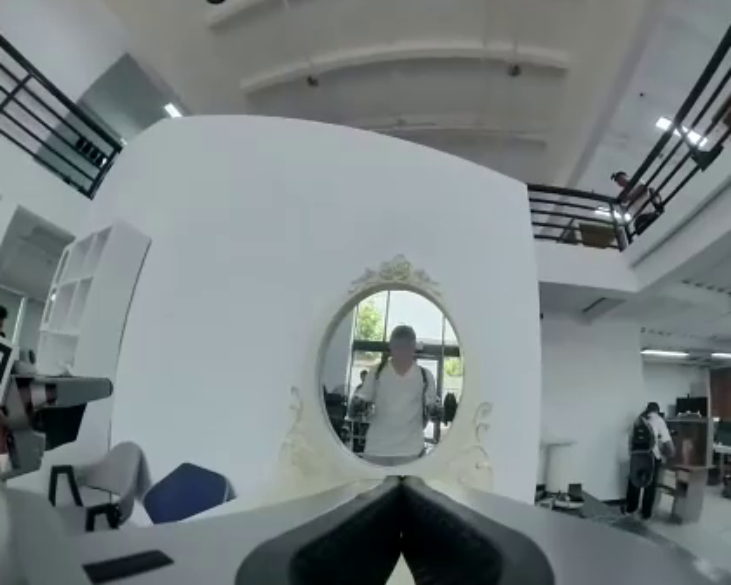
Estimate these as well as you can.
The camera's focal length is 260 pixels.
How far are the surface at x=167, y=248 and the surface at x=594, y=176 from each other? (Unit: m) Format: JSON
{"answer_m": 5.7}
how far away is the surface at x=535, y=403 from the surface at x=462, y=134
(Unit: m) Format: JSON
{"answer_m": 5.3}
Depth reading at the surface at x=462, y=134? (Unit: m) Format: JSON
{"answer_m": 4.5}
Which has the lower depth value, the surface at x=528, y=138 or the surface at x=361, y=453? Format: JSON
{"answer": "surface at x=361, y=453"}
So how far is the surface at x=528, y=138 from the surface at x=321, y=161? (Unit: m) Format: JSON
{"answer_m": 4.9}
what is distance of the surface at x=167, y=248 to the camera
(Unit: m) Format: JSON
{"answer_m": 1.3}
